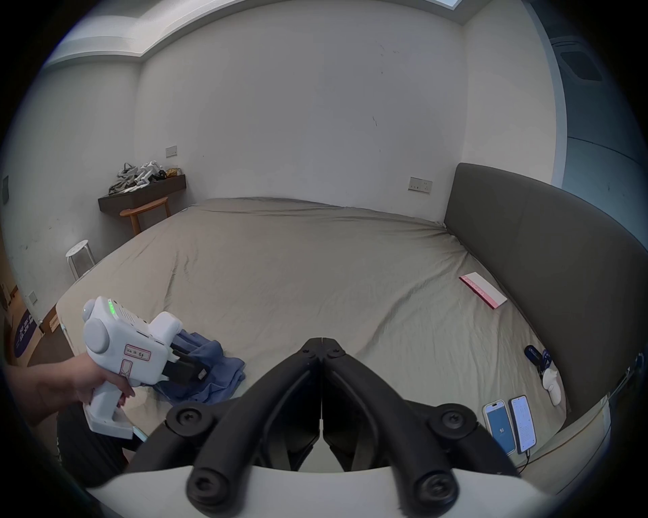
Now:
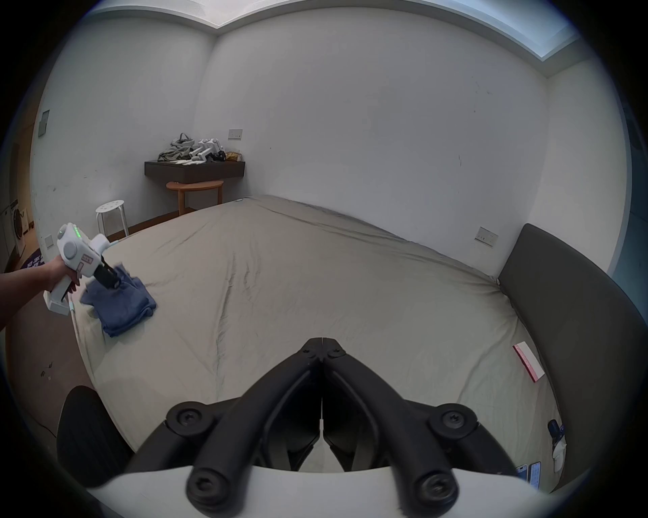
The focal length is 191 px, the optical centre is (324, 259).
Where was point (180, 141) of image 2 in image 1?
[125, 170]
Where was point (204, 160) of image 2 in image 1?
[147, 182]
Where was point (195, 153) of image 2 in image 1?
[139, 179]
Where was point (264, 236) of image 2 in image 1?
[203, 233]
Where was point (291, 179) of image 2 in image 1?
[227, 179]
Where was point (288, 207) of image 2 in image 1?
[227, 205]
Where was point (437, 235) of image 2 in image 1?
[370, 195]
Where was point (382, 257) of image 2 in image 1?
[310, 225]
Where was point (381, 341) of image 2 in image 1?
[295, 289]
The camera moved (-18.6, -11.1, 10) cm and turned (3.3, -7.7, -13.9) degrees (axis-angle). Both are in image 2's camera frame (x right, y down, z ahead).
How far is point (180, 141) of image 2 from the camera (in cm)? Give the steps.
Same point in image 1: (125, 170)
Lens distortion: too large to triangulate
Estimated depth ≈ 130.1 cm
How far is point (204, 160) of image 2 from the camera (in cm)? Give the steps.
Same point in image 1: (147, 182)
Lens distortion: too large to triangulate
Estimated depth ≈ 114.0 cm
